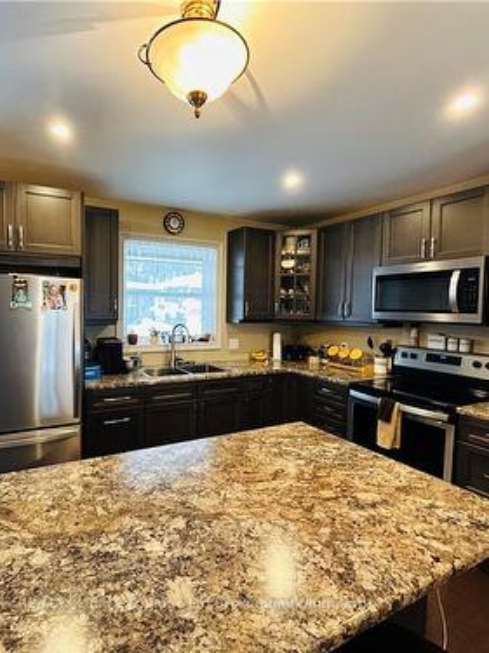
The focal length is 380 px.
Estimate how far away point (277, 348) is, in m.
4.18
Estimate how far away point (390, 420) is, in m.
2.62
